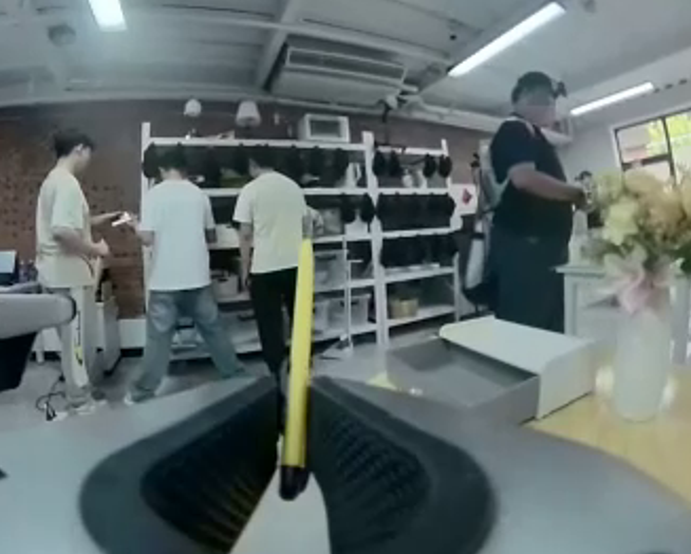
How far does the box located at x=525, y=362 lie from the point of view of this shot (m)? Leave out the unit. 0.46
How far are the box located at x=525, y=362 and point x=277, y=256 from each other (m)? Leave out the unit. 1.73
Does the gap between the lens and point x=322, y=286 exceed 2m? yep
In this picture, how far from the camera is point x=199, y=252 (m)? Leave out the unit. 1.88
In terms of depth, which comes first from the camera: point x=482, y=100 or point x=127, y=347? point x=127, y=347
